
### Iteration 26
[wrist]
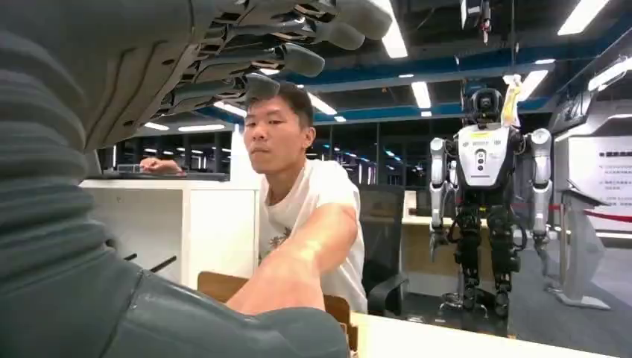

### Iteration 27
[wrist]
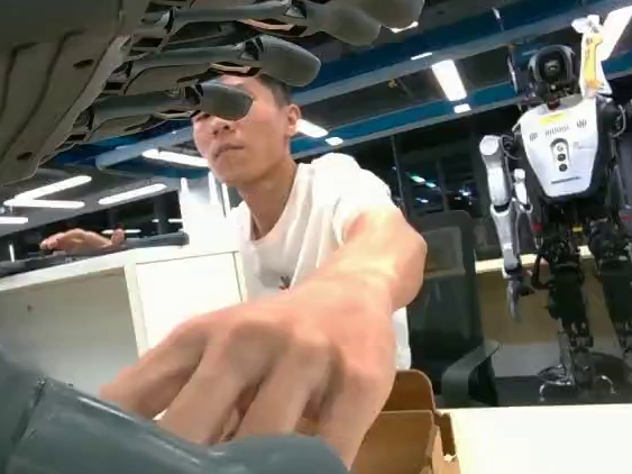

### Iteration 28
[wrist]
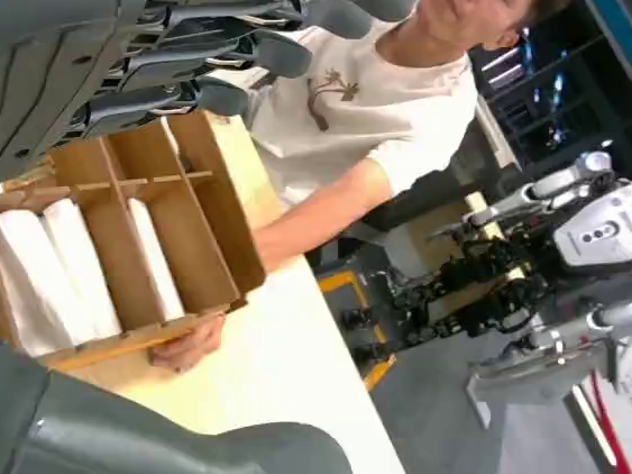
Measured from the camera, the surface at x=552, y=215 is 2.09 meters away.
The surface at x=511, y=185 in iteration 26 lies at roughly 1.91 meters from the camera.
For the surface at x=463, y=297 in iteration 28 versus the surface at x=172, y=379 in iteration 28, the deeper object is the surface at x=463, y=297 in iteration 28.
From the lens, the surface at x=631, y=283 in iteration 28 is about 1.96 meters away.
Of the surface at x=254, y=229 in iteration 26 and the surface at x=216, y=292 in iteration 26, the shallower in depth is the surface at x=216, y=292 in iteration 26.
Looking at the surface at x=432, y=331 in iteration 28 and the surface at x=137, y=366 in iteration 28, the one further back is the surface at x=432, y=331 in iteration 28.
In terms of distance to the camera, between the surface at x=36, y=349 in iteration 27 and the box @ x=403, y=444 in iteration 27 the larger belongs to the surface at x=36, y=349 in iteration 27.
